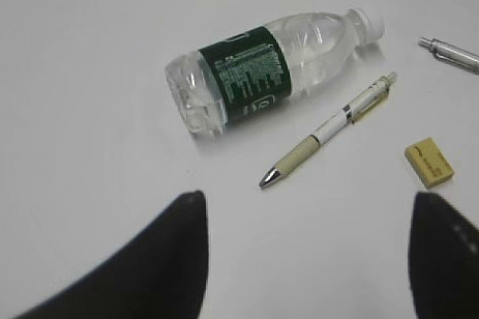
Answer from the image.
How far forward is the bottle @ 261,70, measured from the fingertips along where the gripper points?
24.8 centimeters

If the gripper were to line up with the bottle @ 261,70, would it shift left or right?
Left

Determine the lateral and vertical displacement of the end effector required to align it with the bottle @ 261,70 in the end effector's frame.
3.0 centimeters left, 4.2 centimeters down

